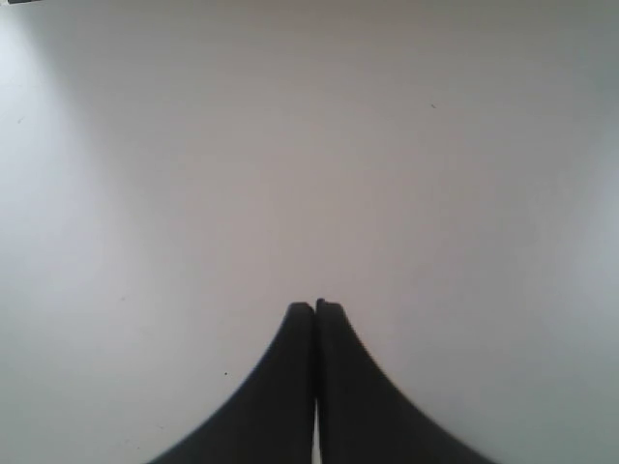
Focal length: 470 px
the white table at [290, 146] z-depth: 38.3 cm
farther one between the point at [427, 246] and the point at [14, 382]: the point at [427, 246]
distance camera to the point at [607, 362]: 23.3 cm
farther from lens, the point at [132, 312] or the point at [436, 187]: the point at [436, 187]
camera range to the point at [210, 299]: 27.8 cm
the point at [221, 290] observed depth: 28.2 cm
